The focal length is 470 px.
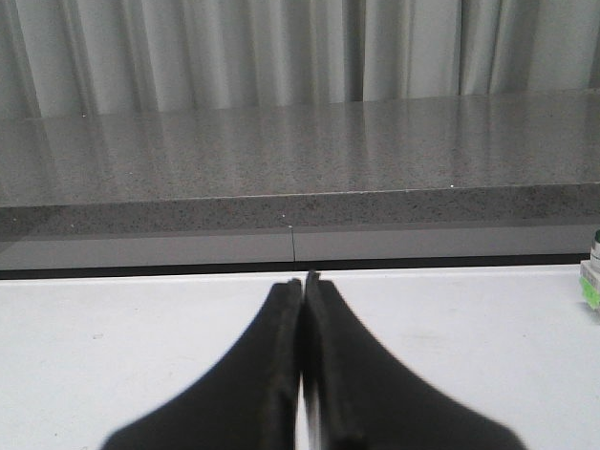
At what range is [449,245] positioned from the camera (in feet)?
1.755

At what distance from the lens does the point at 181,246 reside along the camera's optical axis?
0.556 meters

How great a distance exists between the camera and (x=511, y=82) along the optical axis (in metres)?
1.050

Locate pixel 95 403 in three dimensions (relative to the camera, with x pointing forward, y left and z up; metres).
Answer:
(0.382, 0.162, -0.141)

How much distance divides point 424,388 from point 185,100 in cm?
113.4

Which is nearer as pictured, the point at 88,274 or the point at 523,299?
the point at 523,299

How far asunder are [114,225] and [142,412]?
24.4 centimetres

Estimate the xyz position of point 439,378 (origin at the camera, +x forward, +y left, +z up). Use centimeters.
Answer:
(37.7, -11.0, -12.1)

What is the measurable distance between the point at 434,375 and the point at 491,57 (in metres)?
0.846

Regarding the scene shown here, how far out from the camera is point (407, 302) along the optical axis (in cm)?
47.5

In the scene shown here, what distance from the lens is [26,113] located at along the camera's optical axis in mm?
1161

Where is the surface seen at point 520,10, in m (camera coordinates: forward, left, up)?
(0.977, -0.465, 0.452)

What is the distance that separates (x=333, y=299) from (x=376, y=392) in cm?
4.1

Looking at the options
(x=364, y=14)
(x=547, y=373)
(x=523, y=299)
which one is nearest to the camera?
(x=547, y=373)

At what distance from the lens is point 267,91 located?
1.093 metres

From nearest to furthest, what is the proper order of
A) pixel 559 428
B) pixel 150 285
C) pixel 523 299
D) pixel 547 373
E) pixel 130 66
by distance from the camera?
pixel 559 428, pixel 547 373, pixel 523 299, pixel 150 285, pixel 130 66

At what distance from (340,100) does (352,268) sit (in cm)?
60.9

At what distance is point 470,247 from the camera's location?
1.751 ft

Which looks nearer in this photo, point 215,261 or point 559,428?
point 559,428

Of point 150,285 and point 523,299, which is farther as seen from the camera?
point 150,285

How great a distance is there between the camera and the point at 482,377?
0.375m

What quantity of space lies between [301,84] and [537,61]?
0.532 meters

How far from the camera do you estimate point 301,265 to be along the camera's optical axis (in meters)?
0.561
